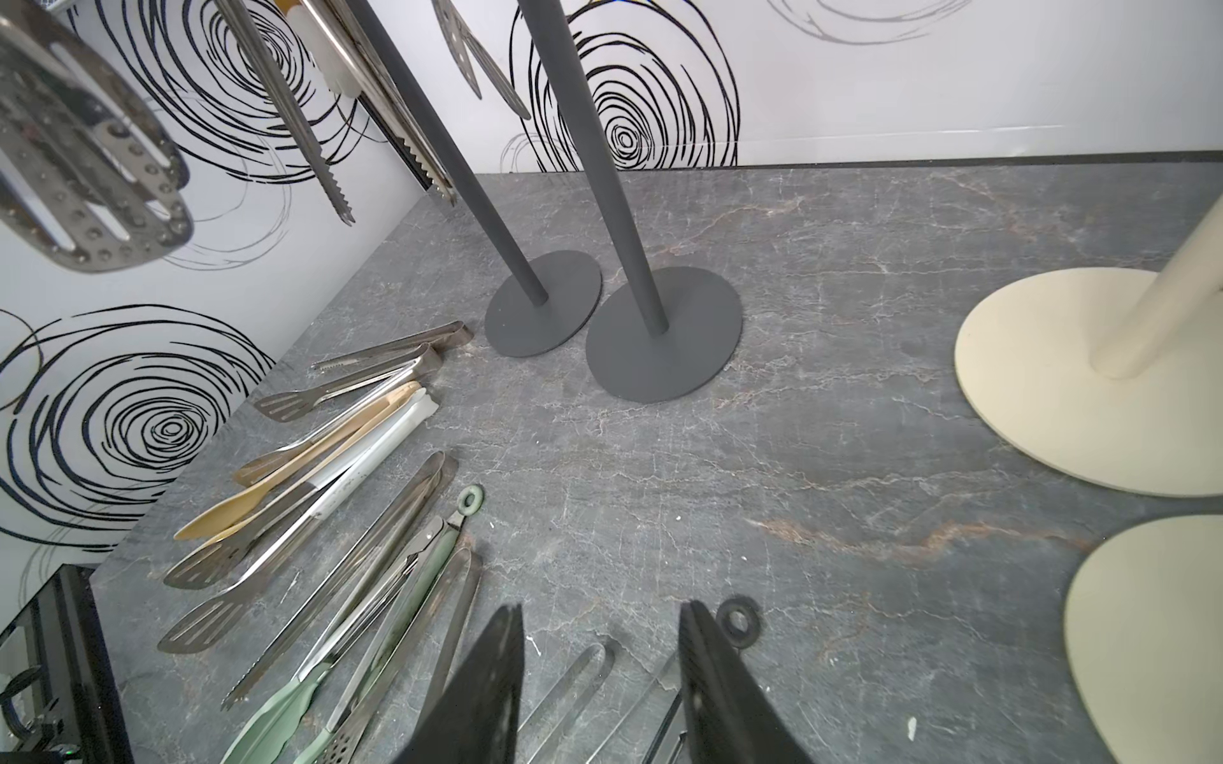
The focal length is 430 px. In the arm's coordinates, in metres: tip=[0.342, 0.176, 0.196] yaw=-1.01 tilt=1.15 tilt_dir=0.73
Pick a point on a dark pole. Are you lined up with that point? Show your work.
Dark pole: at (605, 176)
Going straight down, the gripper lands at: (722, 691)
Gap right in the image ≈ -0.009 m
Gap up in the image ≈ 0.237 m
Image right, in the arm's axes = (cos(yaw), sin(yaw)) = (cos(-1.01), sin(-1.01)) = (0.532, -0.847)
Image up, in the arm's axes = (-sin(yaw), cos(yaw)) = (0.847, 0.532)
Move = gap right × image right + gap up × image up = -0.009 × (0.532, -0.847) + 0.237 × (0.847, 0.532) = (0.196, 0.134) m
Goal = tip + move = (0.342, 0.176) + (0.196, 0.134) = (0.538, 0.310) m
Length of the move = √(0.196² + 0.134²) = 0.237 m
Lined up (within 0.02 m)? 0.237 ≥ 0.02, so no
